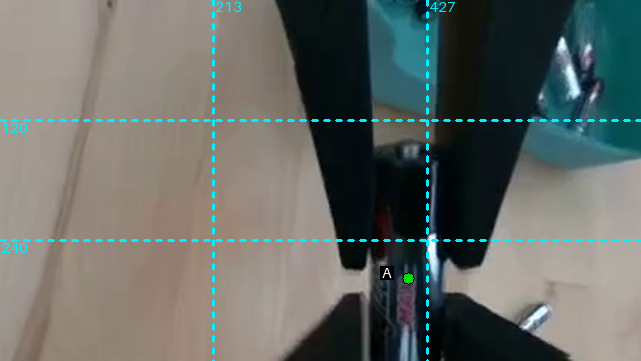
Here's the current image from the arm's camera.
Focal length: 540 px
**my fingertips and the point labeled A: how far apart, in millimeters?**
Close to 20 mm.

